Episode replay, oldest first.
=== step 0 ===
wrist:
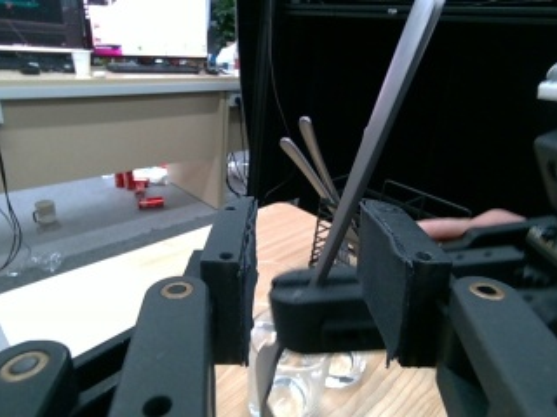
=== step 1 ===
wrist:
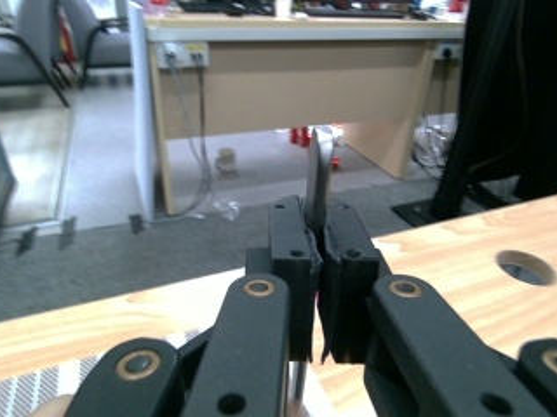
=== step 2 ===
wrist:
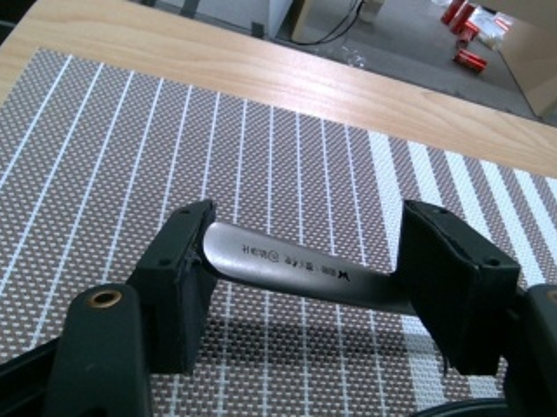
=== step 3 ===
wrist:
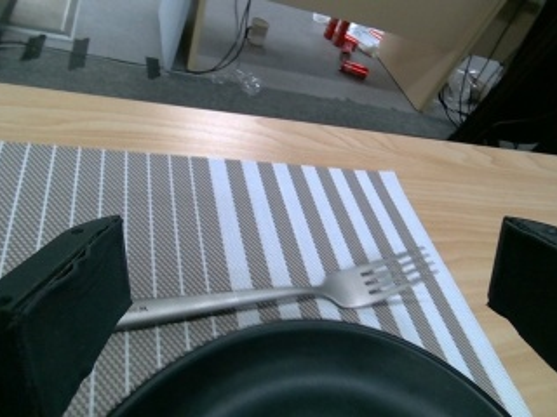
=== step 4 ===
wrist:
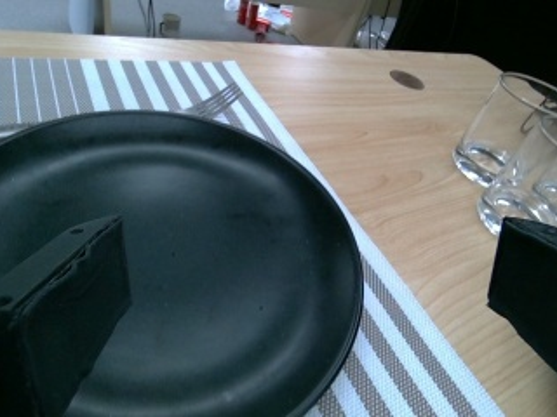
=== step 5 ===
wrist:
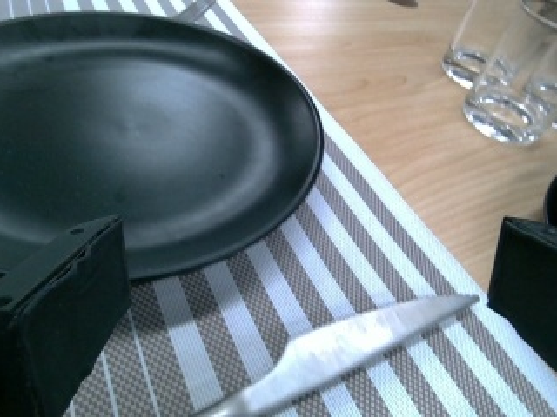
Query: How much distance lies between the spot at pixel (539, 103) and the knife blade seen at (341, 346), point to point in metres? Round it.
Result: 0.2 meters.
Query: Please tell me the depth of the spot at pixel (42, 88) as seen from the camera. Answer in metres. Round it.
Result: 0.2 meters.
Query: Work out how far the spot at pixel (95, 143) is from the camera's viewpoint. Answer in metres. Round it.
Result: 0.2 meters.
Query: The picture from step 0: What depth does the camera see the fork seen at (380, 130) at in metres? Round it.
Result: 0.1 meters.
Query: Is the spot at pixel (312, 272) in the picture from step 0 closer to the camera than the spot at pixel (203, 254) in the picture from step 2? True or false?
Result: False.
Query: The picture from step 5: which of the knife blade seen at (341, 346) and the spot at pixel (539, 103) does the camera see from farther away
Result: The spot at pixel (539, 103).
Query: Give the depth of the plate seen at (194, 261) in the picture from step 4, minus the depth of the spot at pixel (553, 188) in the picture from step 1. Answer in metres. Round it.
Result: -1.1 meters.
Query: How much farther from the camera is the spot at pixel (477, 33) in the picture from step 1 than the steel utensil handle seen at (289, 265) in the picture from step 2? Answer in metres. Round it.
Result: 1.2 meters.
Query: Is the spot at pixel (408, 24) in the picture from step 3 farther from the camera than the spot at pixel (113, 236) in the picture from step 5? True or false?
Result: True.
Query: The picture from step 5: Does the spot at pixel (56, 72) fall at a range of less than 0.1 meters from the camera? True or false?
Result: False.
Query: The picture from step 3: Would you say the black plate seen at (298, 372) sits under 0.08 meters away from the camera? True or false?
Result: False.
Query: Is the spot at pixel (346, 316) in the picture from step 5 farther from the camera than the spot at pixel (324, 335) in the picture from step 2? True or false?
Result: True.
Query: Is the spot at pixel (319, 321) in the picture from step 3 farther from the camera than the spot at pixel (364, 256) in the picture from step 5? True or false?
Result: False.
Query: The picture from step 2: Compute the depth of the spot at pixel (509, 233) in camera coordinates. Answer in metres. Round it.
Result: 0.2 meters.
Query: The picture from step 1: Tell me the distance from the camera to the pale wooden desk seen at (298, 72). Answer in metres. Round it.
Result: 1.5 meters.
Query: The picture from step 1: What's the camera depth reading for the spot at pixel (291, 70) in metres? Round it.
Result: 1.5 meters.
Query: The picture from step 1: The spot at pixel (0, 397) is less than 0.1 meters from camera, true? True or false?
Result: False.
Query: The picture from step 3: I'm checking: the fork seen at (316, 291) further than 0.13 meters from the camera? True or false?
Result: True.
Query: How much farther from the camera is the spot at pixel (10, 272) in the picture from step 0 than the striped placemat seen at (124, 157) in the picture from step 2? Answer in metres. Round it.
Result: 1.4 meters.
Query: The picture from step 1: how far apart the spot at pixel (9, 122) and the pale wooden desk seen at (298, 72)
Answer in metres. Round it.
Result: 2.1 meters.
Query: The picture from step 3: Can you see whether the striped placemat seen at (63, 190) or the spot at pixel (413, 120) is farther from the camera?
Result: The spot at pixel (413, 120).
